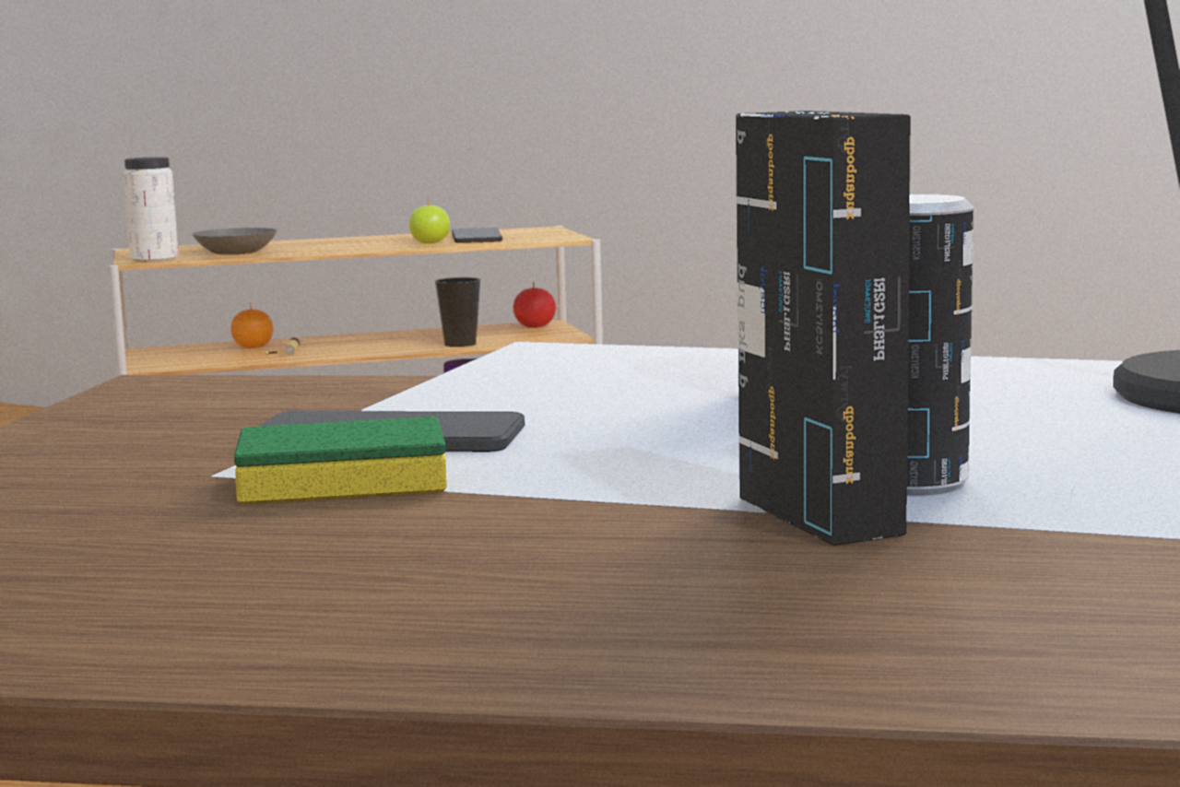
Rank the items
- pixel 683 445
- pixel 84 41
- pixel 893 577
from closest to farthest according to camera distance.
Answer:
pixel 893 577 < pixel 683 445 < pixel 84 41

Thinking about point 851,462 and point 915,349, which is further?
point 915,349

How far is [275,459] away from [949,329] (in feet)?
1.035

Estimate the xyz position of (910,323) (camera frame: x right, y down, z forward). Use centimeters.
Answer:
(14.4, -3.1, 75.6)

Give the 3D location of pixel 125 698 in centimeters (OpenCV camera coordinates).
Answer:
(-15.2, 10.0, 55.1)

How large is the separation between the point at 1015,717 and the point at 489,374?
2.066ft

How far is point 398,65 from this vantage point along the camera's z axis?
453.3 cm

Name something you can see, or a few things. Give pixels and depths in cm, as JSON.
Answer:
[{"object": "sponge", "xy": [340, 460], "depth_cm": 79.3}]

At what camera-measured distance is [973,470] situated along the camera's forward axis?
818 mm

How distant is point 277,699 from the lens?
0.547 meters

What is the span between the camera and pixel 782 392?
727 mm

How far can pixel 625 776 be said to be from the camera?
524 millimetres

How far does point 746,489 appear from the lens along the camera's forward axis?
0.769 m

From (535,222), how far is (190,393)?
132.52 inches

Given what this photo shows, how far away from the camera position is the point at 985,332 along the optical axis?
3.840 metres

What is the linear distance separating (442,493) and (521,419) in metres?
0.134

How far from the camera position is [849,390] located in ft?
2.258

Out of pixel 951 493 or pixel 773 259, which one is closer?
pixel 773 259
